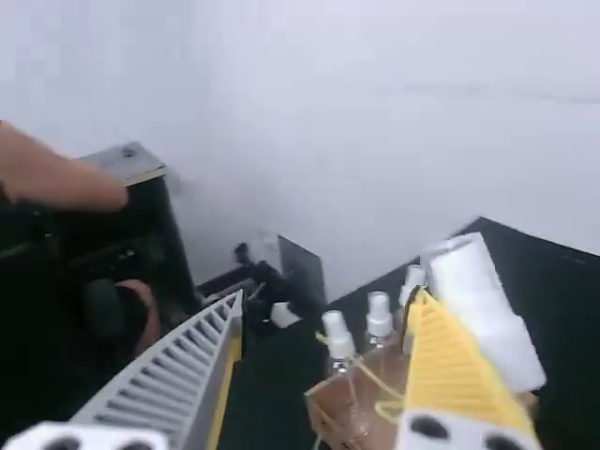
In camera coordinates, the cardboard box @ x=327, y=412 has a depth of 0.45m.
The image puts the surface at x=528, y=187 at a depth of 0.73m.
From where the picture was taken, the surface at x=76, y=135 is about 1.63m away.
